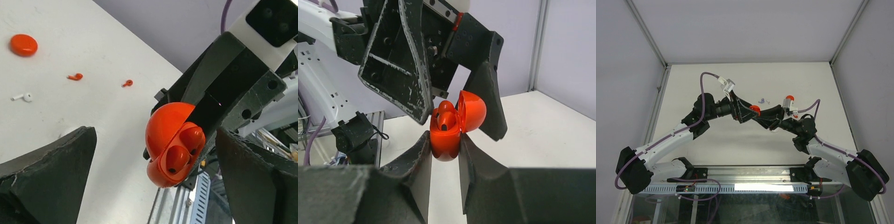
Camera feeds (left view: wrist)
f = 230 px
1. How far left or right of the fingertips is the red disc seen at (23, 45)?
a. right 25.9 cm b. left 25.9 cm
b
2. Work out how far the gripper fingertips are from the charging case seen at (171, 147). (in centimeters)
2.1 cm
3. How far ahead along the tool axis is the red disc seen at (23, 45) from the TCP?
a. 28.1 cm b. 59.6 cm
a
